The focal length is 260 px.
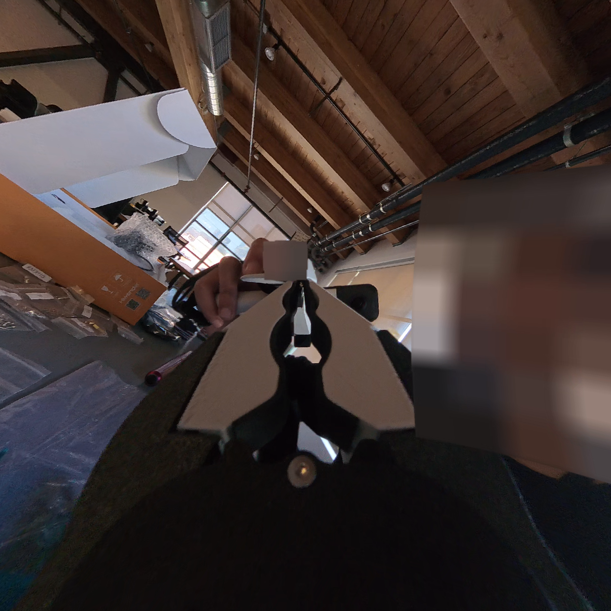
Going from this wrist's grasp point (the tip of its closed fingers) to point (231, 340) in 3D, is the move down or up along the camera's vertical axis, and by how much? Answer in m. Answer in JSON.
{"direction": "down", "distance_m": 0.027}

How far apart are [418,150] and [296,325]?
3320mm

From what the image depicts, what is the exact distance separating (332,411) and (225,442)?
28 millimetres

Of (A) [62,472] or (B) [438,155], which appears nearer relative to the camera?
(A) [62,472]

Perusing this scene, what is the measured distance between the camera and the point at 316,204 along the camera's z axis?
194.39 inches

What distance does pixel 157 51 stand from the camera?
478.1 centimetres

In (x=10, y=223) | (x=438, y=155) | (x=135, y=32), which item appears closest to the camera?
(x=10, y=223)

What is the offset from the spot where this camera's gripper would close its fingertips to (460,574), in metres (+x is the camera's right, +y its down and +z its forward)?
(0.024, 0.056, -0.113)

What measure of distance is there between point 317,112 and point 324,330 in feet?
14.21

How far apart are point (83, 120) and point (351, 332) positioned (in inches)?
18.79

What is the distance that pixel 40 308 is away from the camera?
299 mm

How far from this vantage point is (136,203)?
149.73 inches

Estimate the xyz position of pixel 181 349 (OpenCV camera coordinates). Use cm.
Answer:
(-24.5, 8.7, 50.8)

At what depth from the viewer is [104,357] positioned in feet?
1.01

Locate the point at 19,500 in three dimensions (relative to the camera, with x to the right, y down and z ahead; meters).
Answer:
(-0.159, 0.108, 0.142)

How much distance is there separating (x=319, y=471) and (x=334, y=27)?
3576 mm

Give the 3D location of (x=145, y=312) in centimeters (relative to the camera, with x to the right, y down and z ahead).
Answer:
(-27.5, 1.2, 44.0)

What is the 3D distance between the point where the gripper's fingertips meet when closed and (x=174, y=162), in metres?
0.71

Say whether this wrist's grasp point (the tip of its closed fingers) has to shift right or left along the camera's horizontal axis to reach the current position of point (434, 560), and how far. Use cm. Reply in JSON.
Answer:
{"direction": "right", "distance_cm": 2.0}

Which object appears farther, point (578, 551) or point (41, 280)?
point (41, 280)

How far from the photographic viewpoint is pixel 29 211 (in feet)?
1.12

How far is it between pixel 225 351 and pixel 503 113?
10.209ft

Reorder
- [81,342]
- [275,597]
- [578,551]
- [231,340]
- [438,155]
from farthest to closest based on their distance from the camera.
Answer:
[438,155] > [81,342] > [578,551] > [231,340] > [275,597]

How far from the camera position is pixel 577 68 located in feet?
5.31

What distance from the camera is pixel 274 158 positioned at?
4.70 meters

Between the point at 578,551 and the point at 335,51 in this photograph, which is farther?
the point at 335,51

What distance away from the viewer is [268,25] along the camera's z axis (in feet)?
9.48
